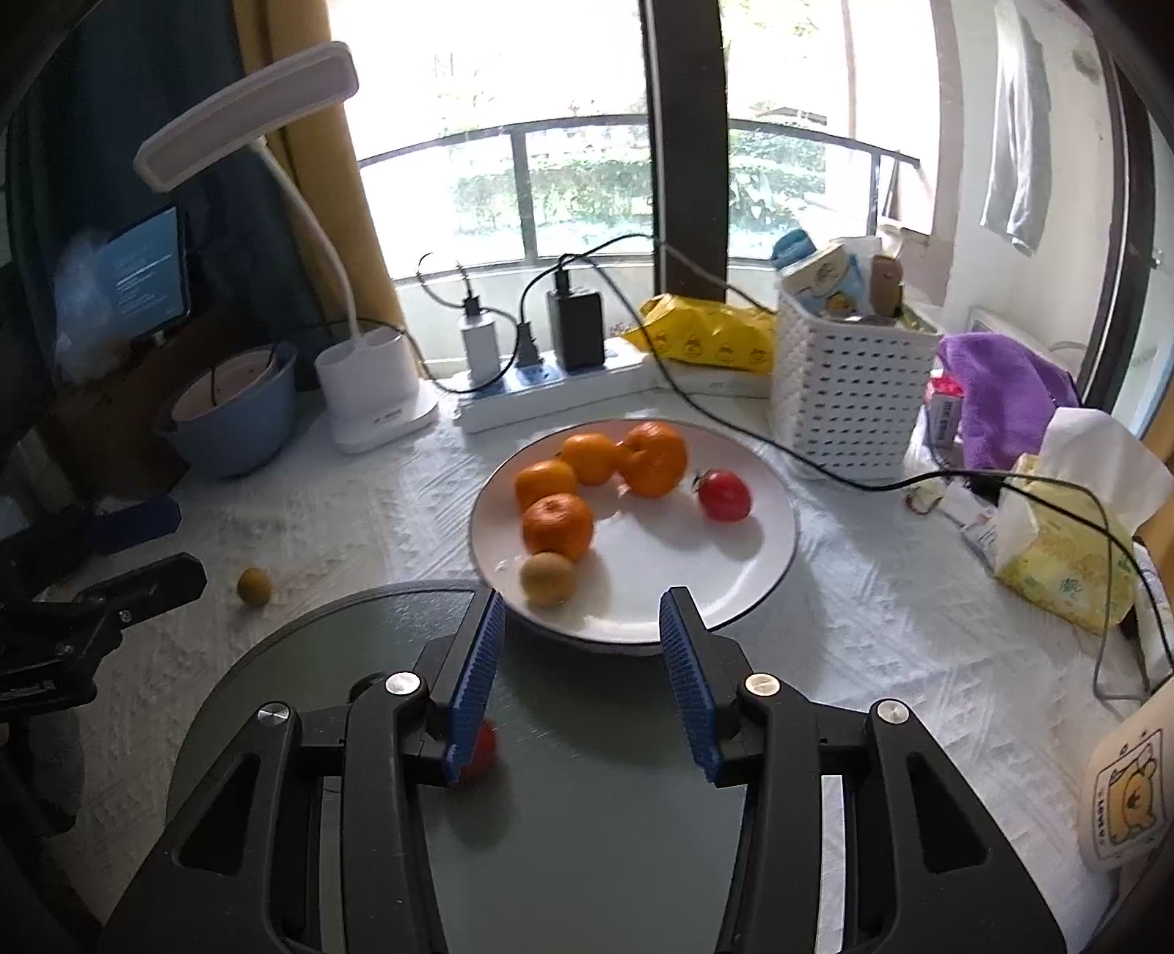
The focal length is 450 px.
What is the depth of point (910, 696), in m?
0.156
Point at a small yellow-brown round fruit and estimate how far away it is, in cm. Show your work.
Location: (548, 574)
Edge pixels: (521, 582), (575, 575)
Size in the image = sqrt((575 - 521)^2 + (582 - 575)^2) = 54 px
Physical size: about 2.6 cm
Distance = focal length * physical size / size in the image = 450 * 2.6 / 54 = 21.7 cm
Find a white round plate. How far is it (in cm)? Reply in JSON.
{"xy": [650, 548], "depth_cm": 24.4}
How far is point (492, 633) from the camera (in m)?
0.100
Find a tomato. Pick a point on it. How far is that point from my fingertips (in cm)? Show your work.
Where the fingertips would meet: at (585, 604), depth: about 12.9 cm
Tomato: at (723, 494), depth: about 24.2 cm
Ahead = object depth - fingertip depth = 24.2 - 12.9 = 11.3 cm
Right of the fingertips: about 7.8 cm
Down from the fingertips: about -2.8 cm
Distance = sqrt(ahead^2 + right^2 + down^2) = sqrt(11.3^2 + 7.8^2 + (-2.8)^2) = 14.0 cm
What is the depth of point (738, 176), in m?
1.490
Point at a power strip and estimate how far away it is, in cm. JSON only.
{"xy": [540, 389], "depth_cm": 36.3}
